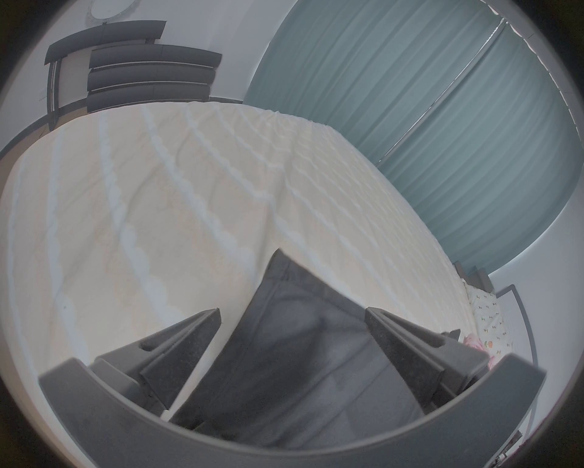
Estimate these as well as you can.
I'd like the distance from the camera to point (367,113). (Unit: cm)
102.9cm
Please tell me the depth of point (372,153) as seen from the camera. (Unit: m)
1.149m
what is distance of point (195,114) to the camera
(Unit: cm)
22.9cm
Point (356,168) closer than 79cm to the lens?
yes
